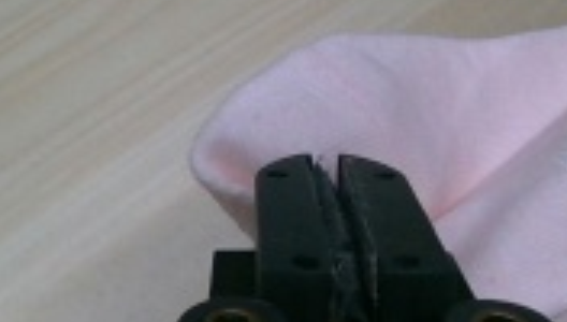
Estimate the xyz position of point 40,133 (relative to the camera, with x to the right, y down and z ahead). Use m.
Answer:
(-0.075, -0.008, 0.213)

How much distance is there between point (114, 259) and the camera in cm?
19.3

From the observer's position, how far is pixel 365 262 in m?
0.085

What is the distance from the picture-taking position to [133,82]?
226 millimetres

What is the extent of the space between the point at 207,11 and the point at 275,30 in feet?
0.082

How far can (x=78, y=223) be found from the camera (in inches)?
7.78

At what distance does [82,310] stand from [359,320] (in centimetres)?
12.0

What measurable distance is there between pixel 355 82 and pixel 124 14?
142mm

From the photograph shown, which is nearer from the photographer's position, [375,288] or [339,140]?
[375,288]

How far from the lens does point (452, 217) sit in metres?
0.121

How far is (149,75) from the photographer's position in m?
0.228

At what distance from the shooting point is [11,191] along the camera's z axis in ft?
0.662

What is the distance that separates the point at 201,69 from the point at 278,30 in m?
0.031

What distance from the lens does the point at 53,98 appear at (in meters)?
0.221

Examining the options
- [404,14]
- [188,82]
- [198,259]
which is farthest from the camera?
[404,14]

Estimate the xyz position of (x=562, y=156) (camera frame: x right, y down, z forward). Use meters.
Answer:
(0.044, -0.001, 0.113)

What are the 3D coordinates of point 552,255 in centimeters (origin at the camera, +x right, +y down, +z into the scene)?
(3.9, 1.4, 10.3)

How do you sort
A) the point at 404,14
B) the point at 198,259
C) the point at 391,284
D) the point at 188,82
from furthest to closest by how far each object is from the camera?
1. the point at 404,14
2. the point at 188,82
3. the point at 198,259
4. the point at 391,284

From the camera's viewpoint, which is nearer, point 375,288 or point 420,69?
point 375,288

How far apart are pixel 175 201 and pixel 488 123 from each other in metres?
0.100

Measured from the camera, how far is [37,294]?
186 millimetres

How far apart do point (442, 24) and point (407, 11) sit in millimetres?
13

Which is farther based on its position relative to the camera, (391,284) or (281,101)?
(281,101)
